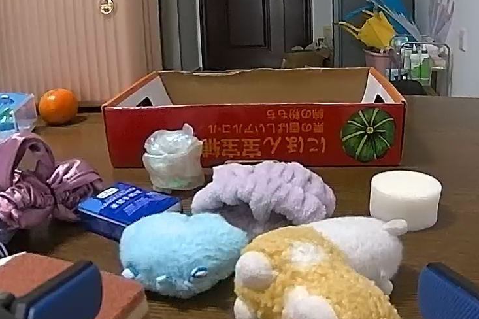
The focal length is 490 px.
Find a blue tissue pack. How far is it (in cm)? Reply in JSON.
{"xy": [124, 203], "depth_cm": 38.3}
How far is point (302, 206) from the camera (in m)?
0.344
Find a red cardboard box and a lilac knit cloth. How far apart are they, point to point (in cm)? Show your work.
Red cardboard box: pixel (317, 117), depth ≈ 49.9 cm
Lilac knit cloth: pixel (262, 197), depth ≈ 34.4 cm
Gap across the image ≈ 8.8 cm
Depth gap = 49.9 − 34.4 = 15.5 cm
Distance = √(gap across the image² + depth gap²) = √(8.8² + 15.5²) = 17.8 cm
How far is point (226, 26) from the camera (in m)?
4.998
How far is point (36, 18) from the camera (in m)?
0.738
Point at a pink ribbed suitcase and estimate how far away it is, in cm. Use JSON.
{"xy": [77, 26], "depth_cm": 73.7}
